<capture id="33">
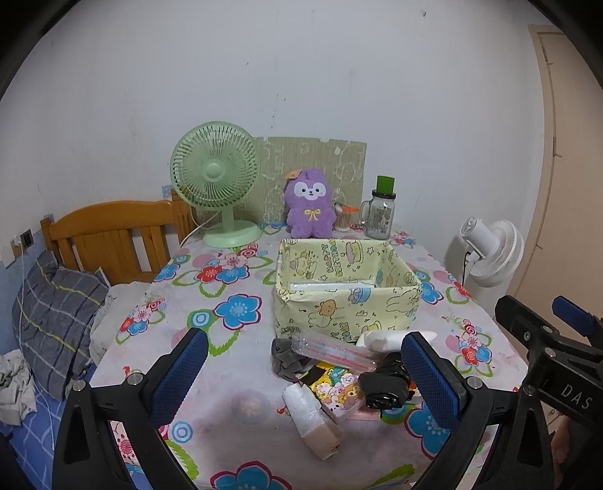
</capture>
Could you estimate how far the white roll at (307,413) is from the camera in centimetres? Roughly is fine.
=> 21 cm
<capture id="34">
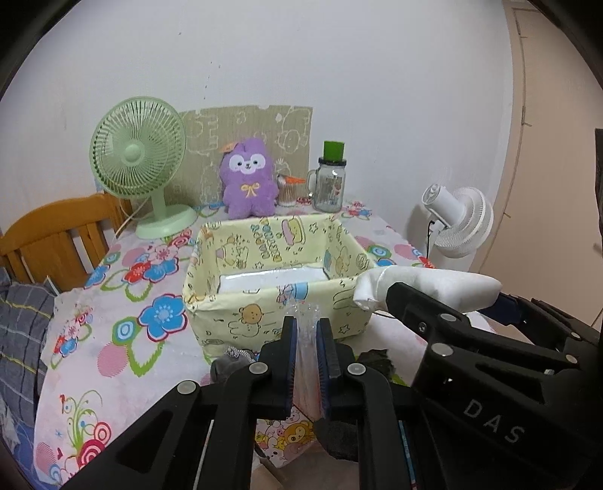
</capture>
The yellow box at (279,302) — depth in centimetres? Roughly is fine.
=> 20 cm
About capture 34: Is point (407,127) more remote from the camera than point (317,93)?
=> Yes
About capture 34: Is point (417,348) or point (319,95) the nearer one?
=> Point (417,348)
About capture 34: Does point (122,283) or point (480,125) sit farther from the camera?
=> Point (480,125)
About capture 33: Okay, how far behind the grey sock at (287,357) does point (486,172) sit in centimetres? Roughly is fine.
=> 46 cm
